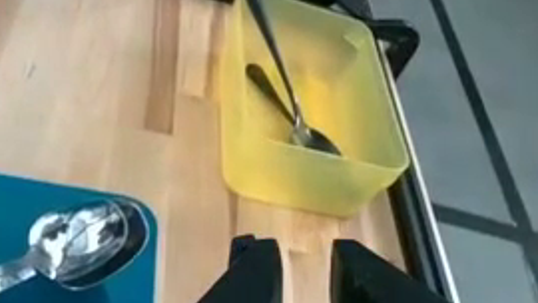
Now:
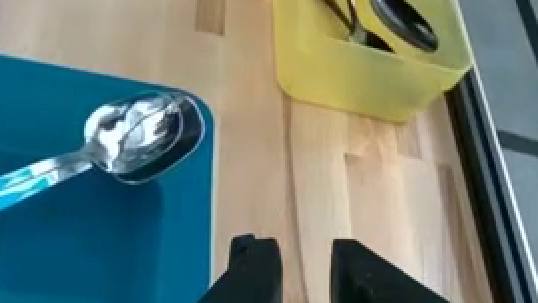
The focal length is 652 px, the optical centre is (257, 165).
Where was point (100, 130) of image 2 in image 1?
[44, 239]
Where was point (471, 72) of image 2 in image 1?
[410, 168]
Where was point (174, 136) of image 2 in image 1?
[118, 242]
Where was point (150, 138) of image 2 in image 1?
[94, 246]
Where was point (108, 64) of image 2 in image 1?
[56, 167]
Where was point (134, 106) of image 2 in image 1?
[78, 215]
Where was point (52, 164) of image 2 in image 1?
out of view
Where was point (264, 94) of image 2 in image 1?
[210, 192]
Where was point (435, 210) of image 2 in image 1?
out of view
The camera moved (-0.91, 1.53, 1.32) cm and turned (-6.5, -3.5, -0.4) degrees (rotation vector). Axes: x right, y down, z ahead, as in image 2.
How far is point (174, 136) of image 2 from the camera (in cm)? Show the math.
Match in image 1: (118, 242)
Lens distortion: small
With the camera's turn undone = (118, 242) rotated by (6.5, 3.5, 0.4) degrees = (160, 166)
Parallax in y = 166 - 136 = 30 px
Pixels from centre = 166 - 165 = 1 px
Depth = (focal length · move down - pixels from centre · move ahead) / parallax = (652 · 1.53 - 1 · 1.32) / 30 = (997.56 - 1.32) / 30 = 996.24 / 30 = 33.2 cm
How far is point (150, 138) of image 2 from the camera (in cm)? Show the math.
Match in image 1: (94, 246)
Lens distortion: small
With the camera's turn undone = (94, 246) rotated by (6.5, 3.5, 0.4) degrees = (137, 170)
Parallax in y = 170 - 138 = 32 px
Pixels from centre = 170 - 165 = 5 px
Depth = (focal length · move down - pixels from centre · move ahead) / parallax = (652 · 1.53 - 5 · 1.32) / 32 = (997.56 - 6.6) / 32 = 990.96 / 32 = 31.0 cm
